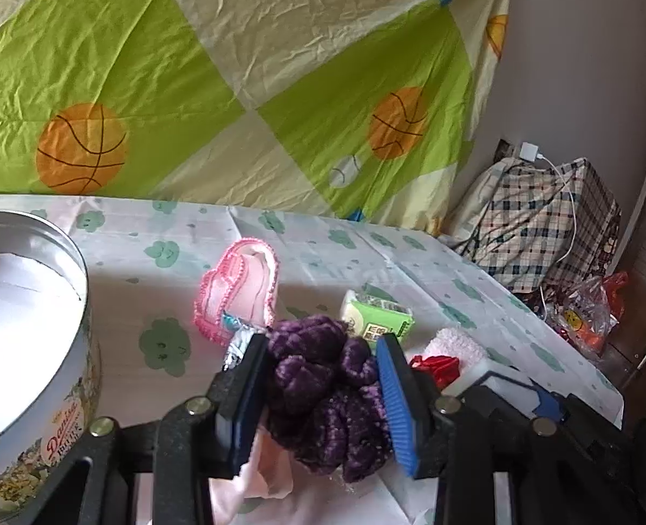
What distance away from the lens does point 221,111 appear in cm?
43.6

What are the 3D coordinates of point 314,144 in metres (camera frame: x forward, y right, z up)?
(0.556, -0.015, 0.206)

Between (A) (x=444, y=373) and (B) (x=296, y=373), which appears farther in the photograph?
(A) (x=444, y=373)

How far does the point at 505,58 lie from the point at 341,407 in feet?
2.874

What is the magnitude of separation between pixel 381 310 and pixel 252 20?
41.9 cm

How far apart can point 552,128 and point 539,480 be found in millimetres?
1136

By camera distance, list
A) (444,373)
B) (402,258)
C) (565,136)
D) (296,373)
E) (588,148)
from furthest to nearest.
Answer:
(588,148) > (565,136) > (402,258) > (444,373) > (296,373)

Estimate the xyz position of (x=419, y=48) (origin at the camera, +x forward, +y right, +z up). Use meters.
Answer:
(0.514, 0.184, 0.405)

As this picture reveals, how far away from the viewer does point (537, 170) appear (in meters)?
0.768

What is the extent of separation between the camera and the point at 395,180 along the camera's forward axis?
2.189 feet

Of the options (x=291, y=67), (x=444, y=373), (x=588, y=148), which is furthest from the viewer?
(x=588, y=148)

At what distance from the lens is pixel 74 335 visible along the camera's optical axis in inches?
5.48

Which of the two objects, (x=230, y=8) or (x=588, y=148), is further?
(x=588, y=148)

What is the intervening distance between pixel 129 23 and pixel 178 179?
0.260m

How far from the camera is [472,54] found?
560mm

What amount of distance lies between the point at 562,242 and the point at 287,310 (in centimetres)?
85.2

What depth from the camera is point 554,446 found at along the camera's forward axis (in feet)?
0.180

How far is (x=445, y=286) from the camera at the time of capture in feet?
1.712

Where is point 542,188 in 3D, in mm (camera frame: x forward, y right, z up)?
(752, 605, 203)

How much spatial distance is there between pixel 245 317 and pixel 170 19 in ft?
1.296

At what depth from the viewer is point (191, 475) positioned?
0.053m

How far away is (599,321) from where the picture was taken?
35.82 inches
